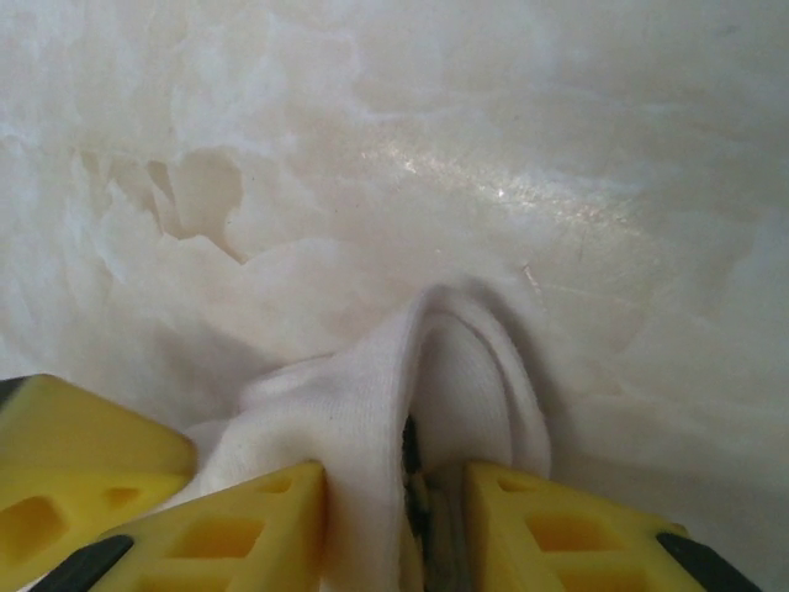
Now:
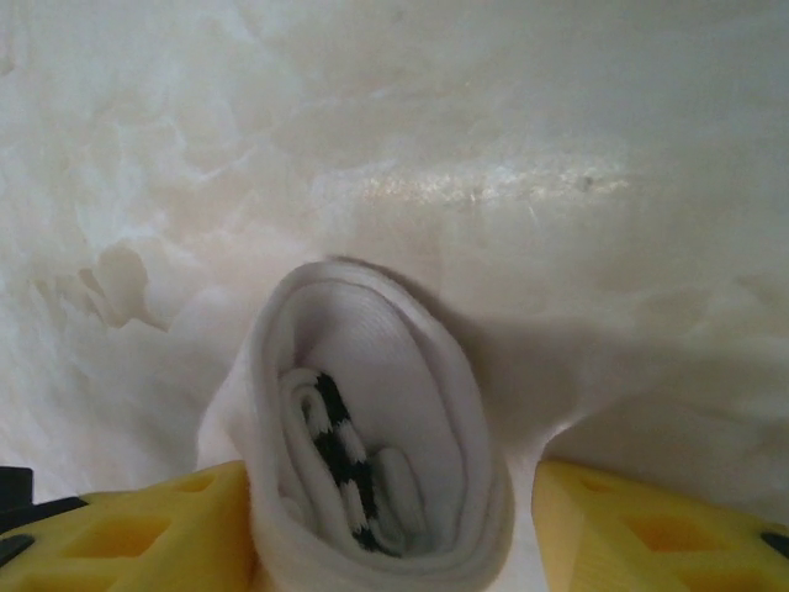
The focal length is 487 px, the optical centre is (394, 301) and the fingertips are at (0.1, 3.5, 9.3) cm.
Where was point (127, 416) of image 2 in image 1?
[151, 332]
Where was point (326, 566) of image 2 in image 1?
out of view
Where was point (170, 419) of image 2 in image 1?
[207, 355]
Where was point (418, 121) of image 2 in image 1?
[693, 156]
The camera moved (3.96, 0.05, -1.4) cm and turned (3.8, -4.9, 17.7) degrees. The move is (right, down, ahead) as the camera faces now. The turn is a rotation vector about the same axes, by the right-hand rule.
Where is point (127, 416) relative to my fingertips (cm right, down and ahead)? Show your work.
Match in image 1: (151, 332)
Lens distortion: small
With the camera's turn undone = (151, 332) rotated by (-3.8, 4.9, -17.7) degrees = (223, 427)
Disparity in x = 223 - 127 = 96 px
Pixels from centre = 223 - 394 = -171 px
Depth = (focal length × move right - pixels from centre × move ahead) / disparity = (487 × 3.96 - (-171) × (-1.4)) / 96 = (1928.52 - 239.4) / 96 = 1689.12 / 96 = 17.6 cm
Right of the camera ≈ -9.8 cm
Down from the camera ≈ 4.2 cm
From the fingertips = (right, down, depth) - fingertips = (-9.8, 4.2, 17.6) - (0.1, 3.5, 9.3) = (-9.9, 0.7, 8.3) cm
Between the fingers? no
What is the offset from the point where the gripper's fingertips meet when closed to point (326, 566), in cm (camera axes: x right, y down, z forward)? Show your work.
Match in image 1: out of view, so can't triangulate
Depth by eye ≈ 7.5 cm
Right of the camera = (x - centre x) × depth / focal length = (326 - 394) × 7.5 / 487 = -1.0 cm
Down from the camera = (y - centre y) × depth / focal length = (566 - 301) × 7.5 / 487 = 4.1 cm
From the fingertips = (right, down, depth) - fingertips = (-1.0, 4.1, 7.5) - (0.1, 3.5, 9.3) = (-1.1, 0.6, -1.8) cm
Between the fingers? yes
